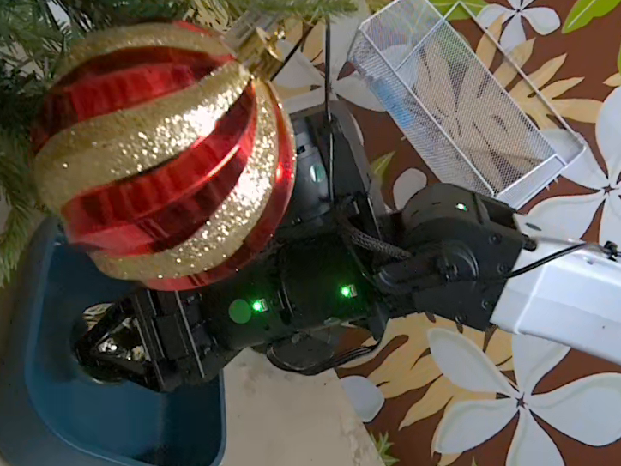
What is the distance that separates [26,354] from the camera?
0.358 m

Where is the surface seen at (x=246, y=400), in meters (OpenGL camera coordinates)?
(-0.065, -0.167, -0.606)

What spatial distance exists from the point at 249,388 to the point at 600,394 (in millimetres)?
437

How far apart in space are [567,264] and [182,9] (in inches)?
9.12

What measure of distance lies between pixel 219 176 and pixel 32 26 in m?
0.093

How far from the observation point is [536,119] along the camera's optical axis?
2.435 feet

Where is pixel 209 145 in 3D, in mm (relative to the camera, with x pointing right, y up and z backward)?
(-27, 22, -162)

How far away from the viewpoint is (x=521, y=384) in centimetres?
73.9

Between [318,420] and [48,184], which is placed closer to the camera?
[48,184]

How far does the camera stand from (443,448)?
788mm

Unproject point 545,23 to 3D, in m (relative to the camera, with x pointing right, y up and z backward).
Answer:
(0.306, 0.251, -0.743)

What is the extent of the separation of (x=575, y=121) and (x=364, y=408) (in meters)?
0.476

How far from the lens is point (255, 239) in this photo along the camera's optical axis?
0.593 feet

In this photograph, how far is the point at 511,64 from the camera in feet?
2.495

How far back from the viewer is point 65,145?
0.538 ft

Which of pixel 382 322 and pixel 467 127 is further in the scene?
pixel 467 127

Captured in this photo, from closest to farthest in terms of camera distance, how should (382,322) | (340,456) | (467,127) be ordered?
(382,322), (340,456), (467,127)

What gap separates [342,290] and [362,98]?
572 millimetres

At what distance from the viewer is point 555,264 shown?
311mm

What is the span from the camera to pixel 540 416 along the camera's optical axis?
72.6cm

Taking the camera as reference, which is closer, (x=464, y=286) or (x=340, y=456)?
(x=464, y=286)

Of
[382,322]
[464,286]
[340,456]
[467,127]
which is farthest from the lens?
[467,127]

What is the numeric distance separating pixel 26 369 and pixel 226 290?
12.5 cm
